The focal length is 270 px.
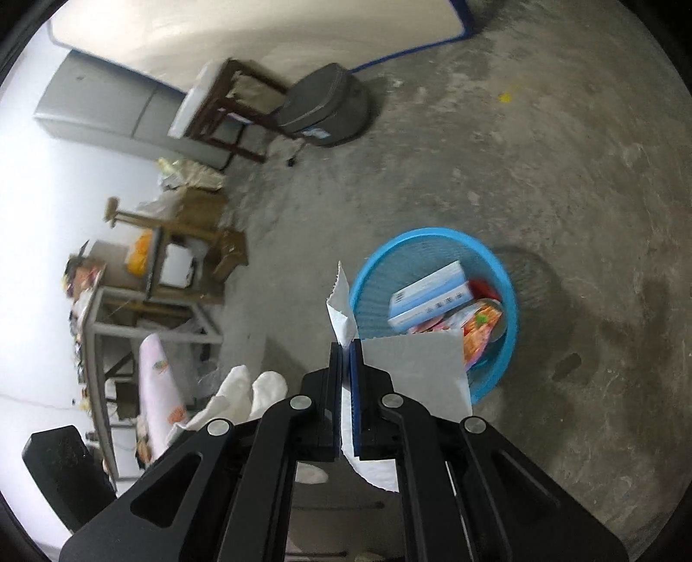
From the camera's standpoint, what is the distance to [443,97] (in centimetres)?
55.9

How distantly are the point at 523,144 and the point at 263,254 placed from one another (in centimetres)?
96.7

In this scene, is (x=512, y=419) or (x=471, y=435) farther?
(x=512, y=419)

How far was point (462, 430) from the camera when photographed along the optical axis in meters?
0.06

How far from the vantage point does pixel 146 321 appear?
139.1 centimetres

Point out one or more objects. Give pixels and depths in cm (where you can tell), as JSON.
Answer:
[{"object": "flat white paper towel", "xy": [415, 363]}, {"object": "orange snack wrapper", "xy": [480, 324], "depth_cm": 31.9}, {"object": "blue-and-white box", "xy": [427, 295], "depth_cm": 38.1}]

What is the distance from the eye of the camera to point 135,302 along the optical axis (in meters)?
1.46

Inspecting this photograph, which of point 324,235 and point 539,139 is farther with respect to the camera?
point 324,235

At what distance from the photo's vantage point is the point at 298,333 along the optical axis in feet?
2.69

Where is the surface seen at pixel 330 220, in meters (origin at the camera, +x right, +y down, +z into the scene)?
(-0.037, -0.195, 0.792)

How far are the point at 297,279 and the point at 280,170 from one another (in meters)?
0.55

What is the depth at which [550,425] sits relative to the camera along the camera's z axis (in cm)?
31.5

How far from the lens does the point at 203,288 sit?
127.5 cm

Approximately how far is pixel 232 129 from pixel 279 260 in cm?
126.0

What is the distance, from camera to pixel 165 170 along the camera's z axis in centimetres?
139.4

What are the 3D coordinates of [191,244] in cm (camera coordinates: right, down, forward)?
(-98.6, -26.2, 153.6)

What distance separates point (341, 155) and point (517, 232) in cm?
60.6

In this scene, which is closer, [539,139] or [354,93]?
[539,139]
